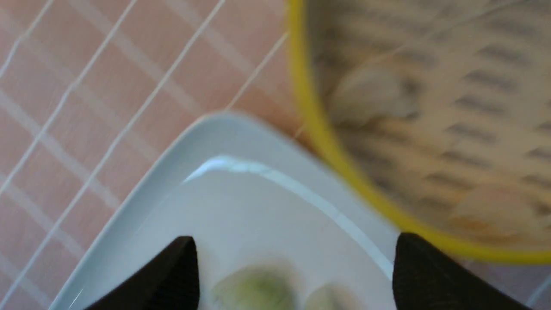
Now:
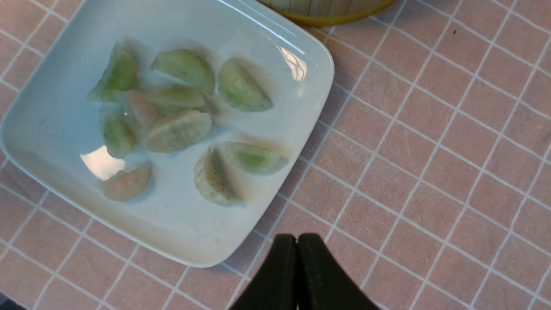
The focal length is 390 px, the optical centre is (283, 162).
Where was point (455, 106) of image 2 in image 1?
out of view
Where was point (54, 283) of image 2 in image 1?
out of view
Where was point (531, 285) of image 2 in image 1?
out of view
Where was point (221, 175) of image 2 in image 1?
out of view
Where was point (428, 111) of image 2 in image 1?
out of view
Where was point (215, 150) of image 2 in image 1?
out of view
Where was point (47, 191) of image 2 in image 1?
out of view
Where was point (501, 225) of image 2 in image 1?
out of view
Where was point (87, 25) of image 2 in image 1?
[159, 179]
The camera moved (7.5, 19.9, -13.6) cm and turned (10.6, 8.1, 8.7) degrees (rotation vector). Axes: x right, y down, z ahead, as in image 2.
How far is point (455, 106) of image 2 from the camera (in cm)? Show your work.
In image 1: out of view, so can't triangulate
Depth ≈ 37.6 cm
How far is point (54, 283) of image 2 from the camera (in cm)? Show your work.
In image 1: out of view, so can't triangulate
Depth ≈ 34.7 cm
